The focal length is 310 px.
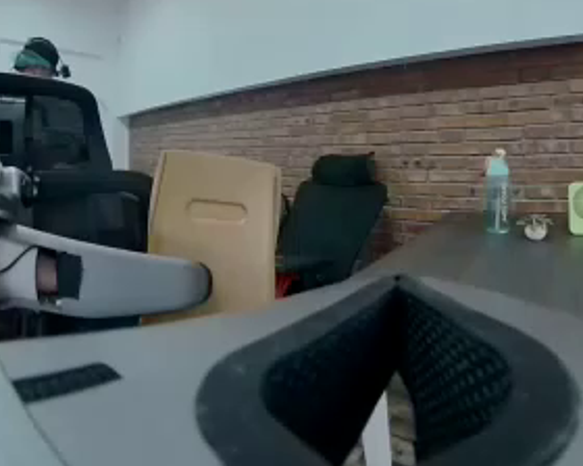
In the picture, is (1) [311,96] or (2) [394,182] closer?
(2) [394,182]

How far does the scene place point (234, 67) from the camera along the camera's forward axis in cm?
187.9

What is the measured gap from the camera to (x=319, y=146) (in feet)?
5.48

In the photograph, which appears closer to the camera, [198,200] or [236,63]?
[198,200]

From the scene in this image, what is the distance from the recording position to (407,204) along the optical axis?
1.37 m

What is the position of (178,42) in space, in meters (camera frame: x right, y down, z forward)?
(-1.056, -1.488, 2.408)

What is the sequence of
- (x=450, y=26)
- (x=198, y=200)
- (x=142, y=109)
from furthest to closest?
(x=142, y=109) > (x=450, y=26) > (x=198, y=200)

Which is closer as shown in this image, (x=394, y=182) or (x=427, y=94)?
(x=427, y=94)

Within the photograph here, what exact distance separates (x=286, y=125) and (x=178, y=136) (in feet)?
4.68

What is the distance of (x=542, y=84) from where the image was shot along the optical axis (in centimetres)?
81.9

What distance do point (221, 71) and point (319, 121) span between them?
0.86 metres

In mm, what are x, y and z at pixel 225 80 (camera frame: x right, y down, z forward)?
(-475, -951, 1957)

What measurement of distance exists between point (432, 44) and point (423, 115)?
1.069 feet

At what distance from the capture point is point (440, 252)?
80.2 centimetres

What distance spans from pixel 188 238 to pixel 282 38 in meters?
1.70

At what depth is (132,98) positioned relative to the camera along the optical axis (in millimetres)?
3267

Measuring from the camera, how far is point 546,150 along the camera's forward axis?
0.88 meters

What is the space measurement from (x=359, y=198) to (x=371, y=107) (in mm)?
465

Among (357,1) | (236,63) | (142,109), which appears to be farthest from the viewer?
(142,109)

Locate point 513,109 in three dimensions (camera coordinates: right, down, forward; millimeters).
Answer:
(834, -440, 928)

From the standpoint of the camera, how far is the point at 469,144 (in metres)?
1.10

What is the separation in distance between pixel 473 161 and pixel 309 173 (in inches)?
36.19

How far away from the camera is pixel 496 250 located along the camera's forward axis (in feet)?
2.41
